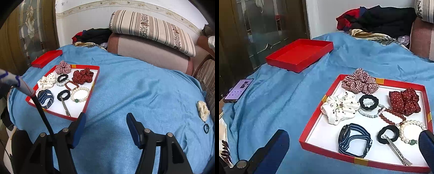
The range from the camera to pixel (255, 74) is 617mm.
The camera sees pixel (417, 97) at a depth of 349mm.
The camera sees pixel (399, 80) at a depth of 459mm.
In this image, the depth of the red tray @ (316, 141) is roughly 308mm.
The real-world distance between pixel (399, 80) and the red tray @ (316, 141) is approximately 331mm.
